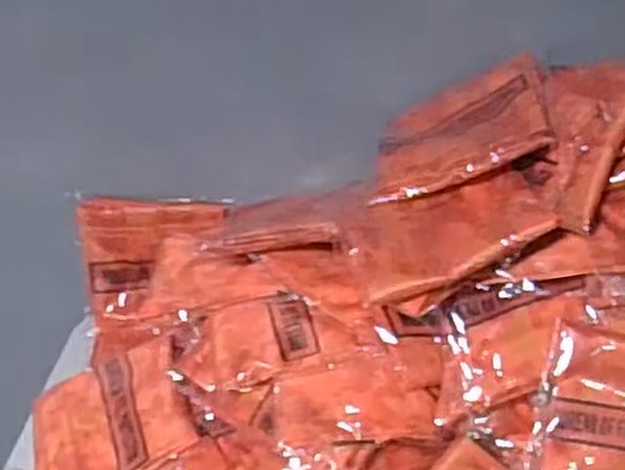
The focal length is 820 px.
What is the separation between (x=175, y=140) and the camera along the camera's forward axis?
1.23 metres

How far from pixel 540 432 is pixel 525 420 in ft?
0.11

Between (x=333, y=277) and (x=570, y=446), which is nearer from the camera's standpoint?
(x=570, y=446)

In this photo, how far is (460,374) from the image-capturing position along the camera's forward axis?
53.3 centimetres

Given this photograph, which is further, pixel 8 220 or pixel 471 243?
pixel 8 220

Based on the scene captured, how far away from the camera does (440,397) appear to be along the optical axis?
1.780 feet

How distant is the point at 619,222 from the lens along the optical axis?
509 mm

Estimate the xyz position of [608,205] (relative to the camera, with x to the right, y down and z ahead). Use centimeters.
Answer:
(19.2, -2.0, 51.7)

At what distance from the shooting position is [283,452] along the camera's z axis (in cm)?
53.6

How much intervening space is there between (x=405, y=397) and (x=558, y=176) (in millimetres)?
177

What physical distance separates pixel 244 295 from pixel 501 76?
0.25 meters

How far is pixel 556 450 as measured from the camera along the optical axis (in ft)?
1.66

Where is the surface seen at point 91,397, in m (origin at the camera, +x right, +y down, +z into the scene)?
(-0.170, 0.126, 0.648)

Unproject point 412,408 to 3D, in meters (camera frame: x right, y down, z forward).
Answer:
(0.067, 0.117, 0.542)

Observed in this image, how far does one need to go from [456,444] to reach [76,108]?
86.9 cm

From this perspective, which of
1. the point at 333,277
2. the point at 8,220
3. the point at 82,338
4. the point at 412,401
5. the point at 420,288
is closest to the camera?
the point at 420,288

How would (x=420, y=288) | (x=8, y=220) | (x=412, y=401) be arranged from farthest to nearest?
(x=8, y=220) → (x=412, y=401) → (x=420, y=288)

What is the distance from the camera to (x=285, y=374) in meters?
0.56

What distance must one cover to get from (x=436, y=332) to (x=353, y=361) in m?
0.06

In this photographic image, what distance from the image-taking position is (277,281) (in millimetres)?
595

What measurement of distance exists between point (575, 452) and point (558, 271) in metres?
0.12

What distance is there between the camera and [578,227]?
1.661 feet

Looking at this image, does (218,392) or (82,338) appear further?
(82,338)
